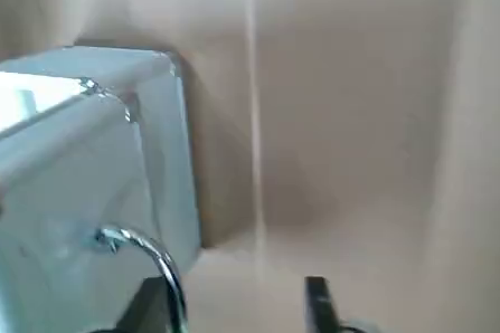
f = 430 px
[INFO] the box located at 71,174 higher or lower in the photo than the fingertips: higher
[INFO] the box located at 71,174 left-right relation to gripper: left
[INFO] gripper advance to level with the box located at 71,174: 5 inches
